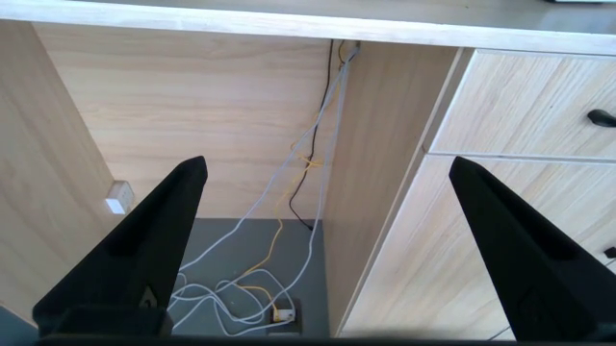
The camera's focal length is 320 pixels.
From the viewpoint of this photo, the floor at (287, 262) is 1184 millimetres away.
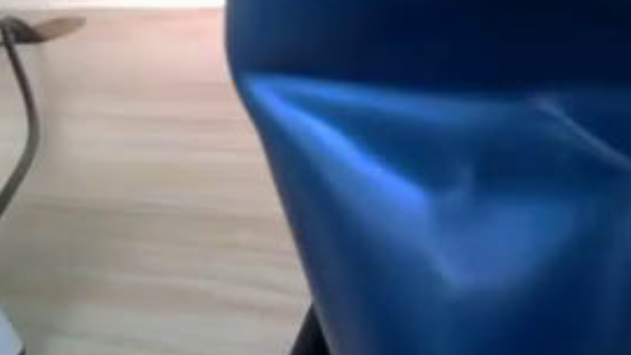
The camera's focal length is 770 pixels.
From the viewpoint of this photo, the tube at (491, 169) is 49 millimetres away.
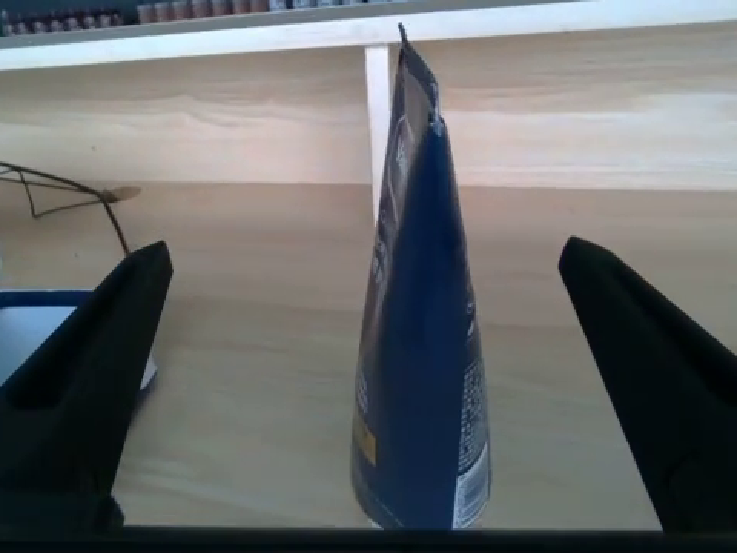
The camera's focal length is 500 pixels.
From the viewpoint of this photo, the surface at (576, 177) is 487 millimetres away.
